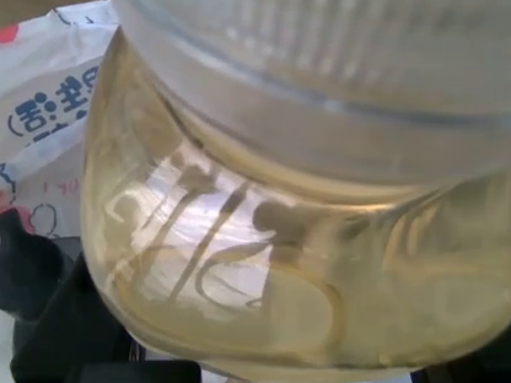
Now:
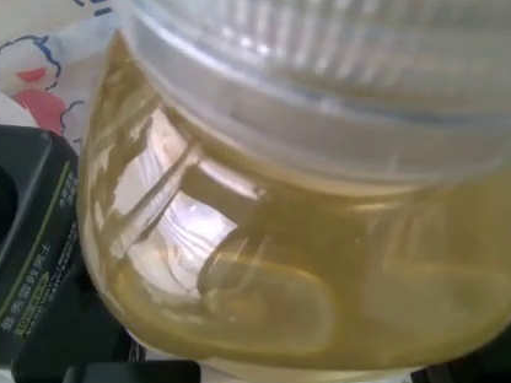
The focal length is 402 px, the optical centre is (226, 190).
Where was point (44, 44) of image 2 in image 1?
[3, 170]
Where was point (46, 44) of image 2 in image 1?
[4, 170]
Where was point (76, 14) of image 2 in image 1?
[19, 143]
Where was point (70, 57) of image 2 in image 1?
[22, 174]
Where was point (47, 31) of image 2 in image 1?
out of view
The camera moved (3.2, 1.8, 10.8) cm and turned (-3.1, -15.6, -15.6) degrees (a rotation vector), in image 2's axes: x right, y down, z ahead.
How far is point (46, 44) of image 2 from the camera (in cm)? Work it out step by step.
In image 1: (4, 170)
Lens distortion: small
With the camera's turn undone = (4, 170) rotated by (3.1, 15.6, 15.6) degrees = (143, 112)
Disparity in x = 143 - 46 = 97 px
Pixels from centre = 143 - 226 = -83 px
Depth = (focal length * move right - pixels from centre * move ahead) / disparity = (402 * 3.2 - (-83) * 10.8) / 97 = (1286.4 - (-896.4)) / 97 = 2182.8 / 97 = 22.5 cm
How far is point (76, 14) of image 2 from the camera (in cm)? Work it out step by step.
In image 1: (19, 143)
Lens distortion: small
With the camera's turn undone = (19, 143) rotated by (3.1, 15.6, 15.6) degrees = (161, 90)
Disparity in x = 161 - 76 = 85 px
Pixels from centre = 161 - 226 = -65 px
Depth = (focal length * move right - pixels from centre * move ahead) / disparity = (402 * 3.2 - (-65) * 10.8) / 85 = (1286.4 - (-702)) / 85 = 1988.4 / 85 = 23.4 cm
